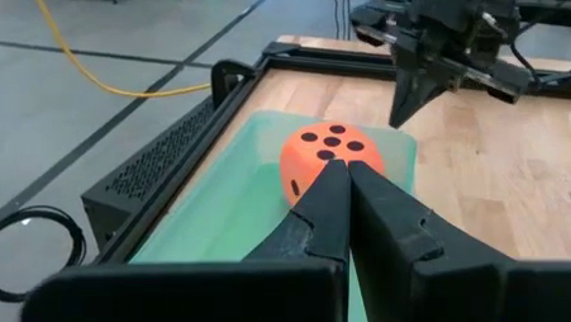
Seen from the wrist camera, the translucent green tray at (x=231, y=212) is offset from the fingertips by 9 cm left.
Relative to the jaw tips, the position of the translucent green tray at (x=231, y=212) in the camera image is lower.
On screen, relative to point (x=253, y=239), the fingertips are higher.
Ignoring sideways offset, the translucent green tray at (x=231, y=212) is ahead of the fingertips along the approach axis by 25 cm.
